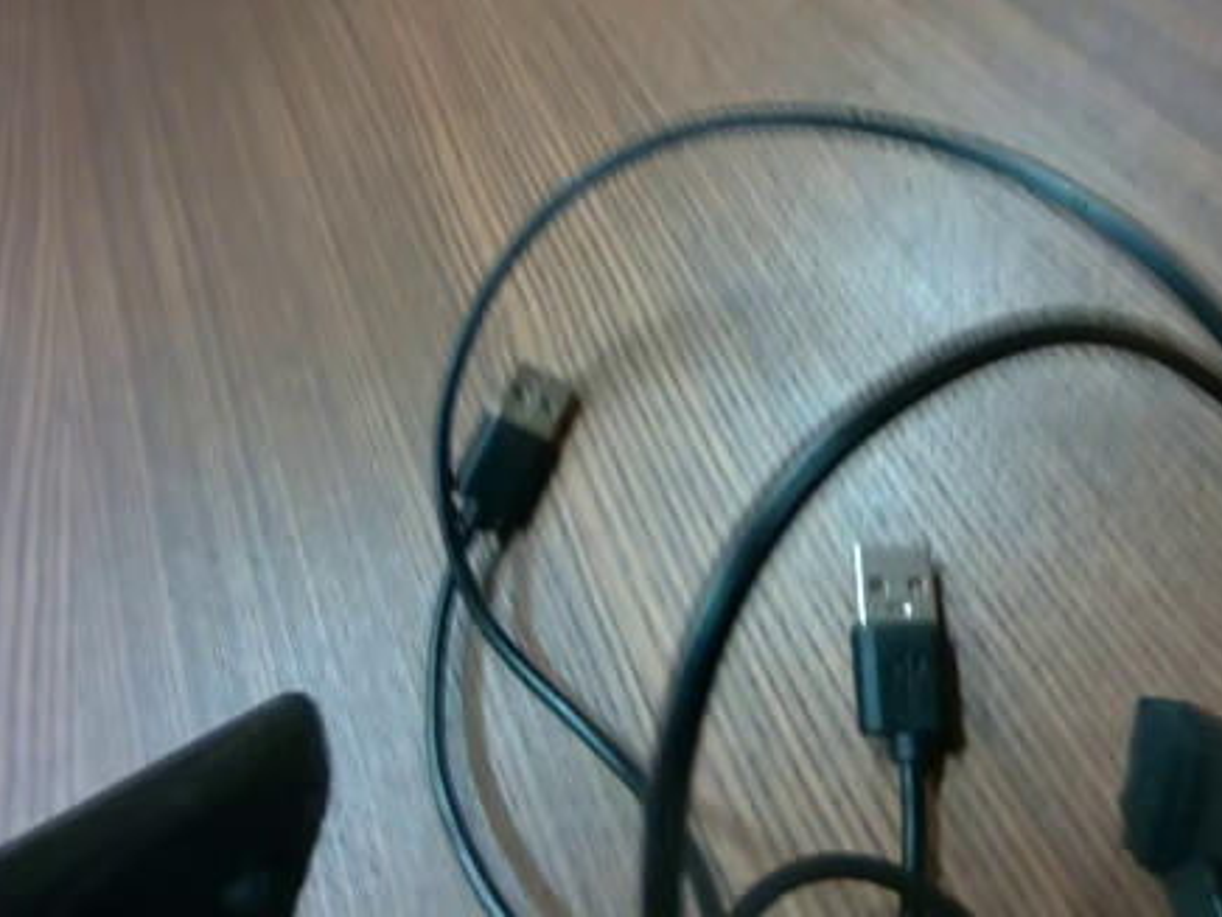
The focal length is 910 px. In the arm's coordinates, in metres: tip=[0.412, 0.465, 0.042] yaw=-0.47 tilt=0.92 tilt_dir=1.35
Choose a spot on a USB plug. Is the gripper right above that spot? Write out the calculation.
USB plug: pixel (898, 643)
Where the gripper would land: (844, 781)
Offset right in the picture: about 0.012 m
Offset up in the picture: about 0.019 m
Picture right, in the arm's axes = (cos(yaw), sin(yaw)) = (cos(-0.47), sin(-0.47)) = (0.892, -0.453)
Picture up, in the arm's axes = (-sin(yaw), cos(yaw)) = (0.453, 0.892)
Move = offset right * picture right + offset up * picture up = 0.012 * (0.892, -0.453) + 0.019 * (0.453, 0.892) = (0.019, 0.012) m
Goal = tip + move = (0.412, 0.465) + (0.019, 0.012) = (0.431, 0.477) m
Length of the move = sqrt(0.019^2 + 0.012^2) = 0.022 m
Lined up (within 0.02 m)? 0.022 >= 0.02, so no
